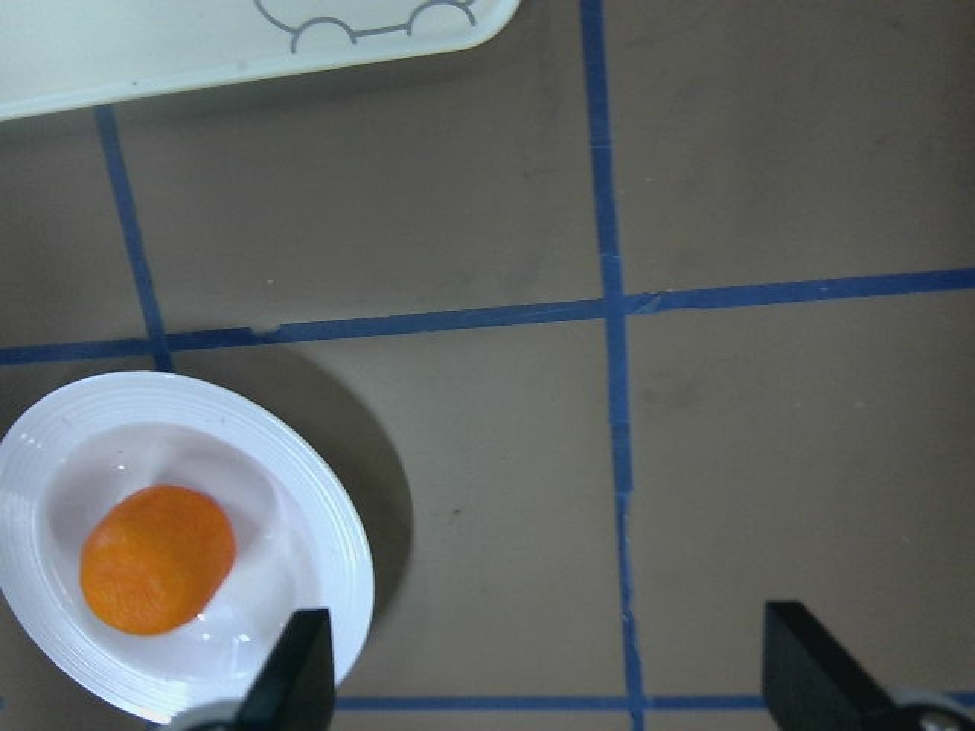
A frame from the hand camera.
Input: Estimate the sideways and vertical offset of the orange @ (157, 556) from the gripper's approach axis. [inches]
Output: left by 7 / down by 2
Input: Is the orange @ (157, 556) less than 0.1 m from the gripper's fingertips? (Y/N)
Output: N
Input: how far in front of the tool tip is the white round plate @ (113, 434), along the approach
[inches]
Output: 8
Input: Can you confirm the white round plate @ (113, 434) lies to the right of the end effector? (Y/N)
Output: N
